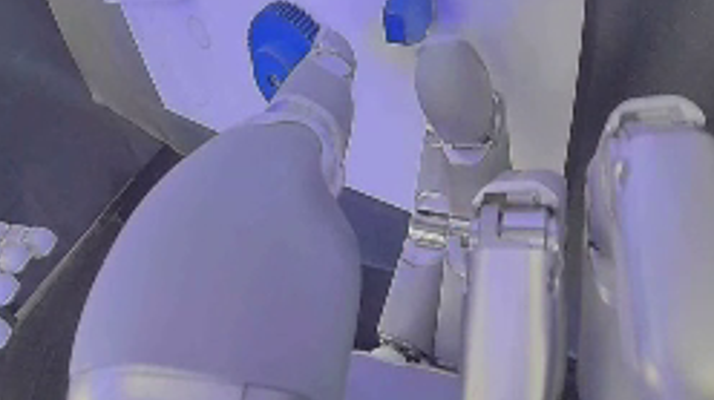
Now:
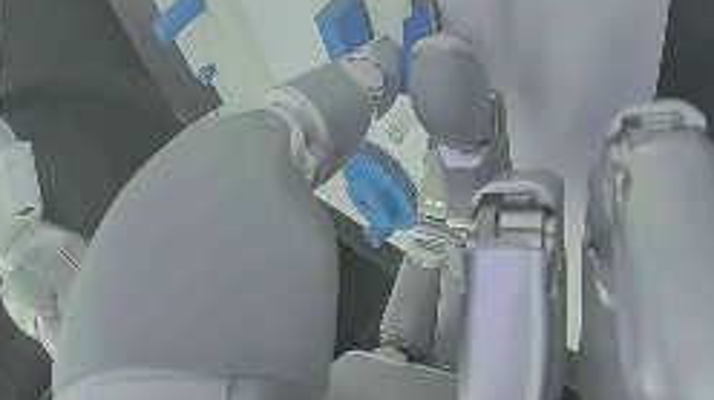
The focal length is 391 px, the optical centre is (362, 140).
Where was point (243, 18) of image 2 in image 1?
out of view
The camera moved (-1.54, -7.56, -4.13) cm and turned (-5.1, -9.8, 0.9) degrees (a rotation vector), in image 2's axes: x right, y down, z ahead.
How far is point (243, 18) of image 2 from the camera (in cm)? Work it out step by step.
In image 1: out of view, so can't triangulate
Depth ≈ 24.3 cm
